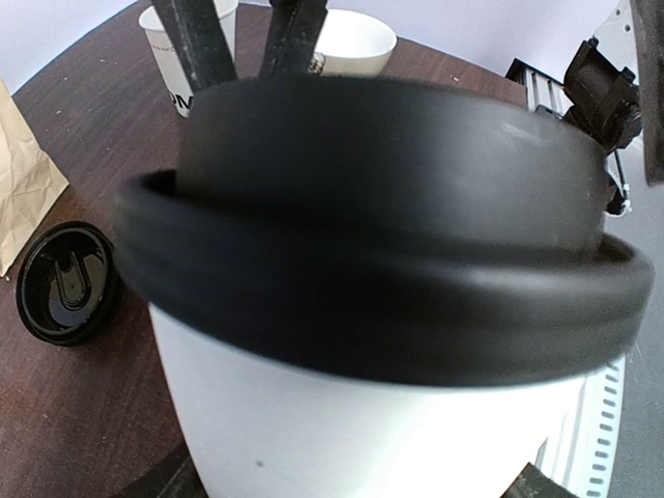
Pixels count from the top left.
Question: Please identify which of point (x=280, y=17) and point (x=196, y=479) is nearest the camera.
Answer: point (x=196, y=479)

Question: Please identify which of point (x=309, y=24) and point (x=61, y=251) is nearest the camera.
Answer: point (x=309, y=24)

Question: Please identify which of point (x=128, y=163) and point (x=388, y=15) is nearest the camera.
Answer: point (x=128, y=163)

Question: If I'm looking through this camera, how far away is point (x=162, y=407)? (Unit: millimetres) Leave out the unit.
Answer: 194

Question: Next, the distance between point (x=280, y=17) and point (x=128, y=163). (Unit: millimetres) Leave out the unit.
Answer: 264

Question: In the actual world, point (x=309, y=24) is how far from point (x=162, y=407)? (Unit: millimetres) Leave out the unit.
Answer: 224

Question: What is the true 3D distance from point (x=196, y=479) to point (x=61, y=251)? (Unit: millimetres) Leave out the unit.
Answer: 231

